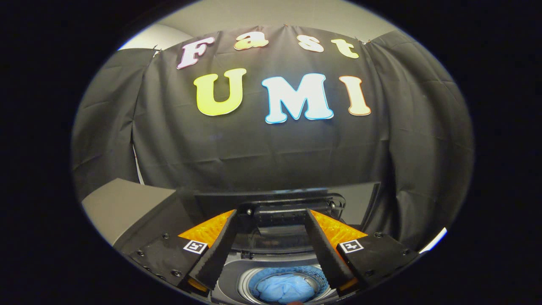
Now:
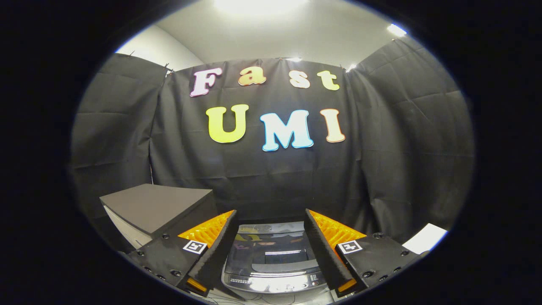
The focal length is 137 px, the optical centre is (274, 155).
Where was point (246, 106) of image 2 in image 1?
[243, 70]
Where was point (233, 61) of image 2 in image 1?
[228, 29]
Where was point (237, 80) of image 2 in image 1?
[232, 46]
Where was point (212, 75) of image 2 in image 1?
[203, 45]
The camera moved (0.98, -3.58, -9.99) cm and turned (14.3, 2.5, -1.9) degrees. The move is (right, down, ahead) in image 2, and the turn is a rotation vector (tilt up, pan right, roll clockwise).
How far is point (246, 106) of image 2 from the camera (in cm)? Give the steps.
Same point in image 1: (243, 70)
Lens distortion: too large to triangulate
Depth by eye ≈ 82.8 cm
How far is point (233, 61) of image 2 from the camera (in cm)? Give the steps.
Same point in image 1: (228, 29)
Lens distortion: too large to triangulate
Depth by eye ≈ 82.7 cm
